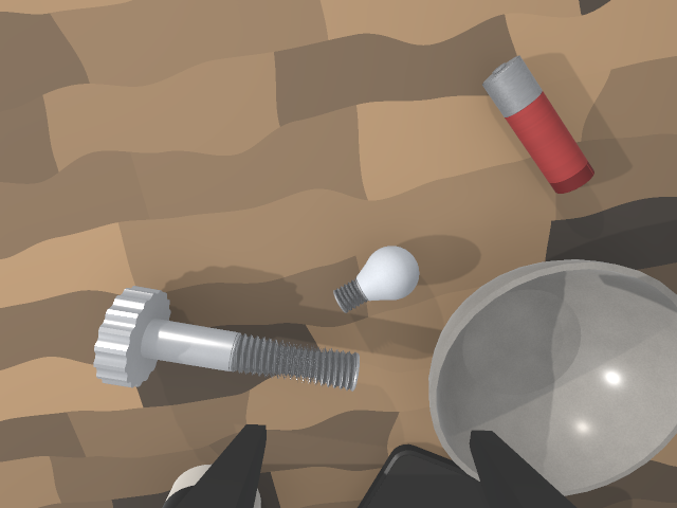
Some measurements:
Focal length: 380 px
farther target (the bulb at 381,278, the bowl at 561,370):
the bowl
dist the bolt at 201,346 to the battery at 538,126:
186 mm
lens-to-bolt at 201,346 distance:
184 mm
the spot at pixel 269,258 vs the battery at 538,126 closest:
the battery at 538,126
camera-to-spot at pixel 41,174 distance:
193 mm
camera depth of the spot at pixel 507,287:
160 mm
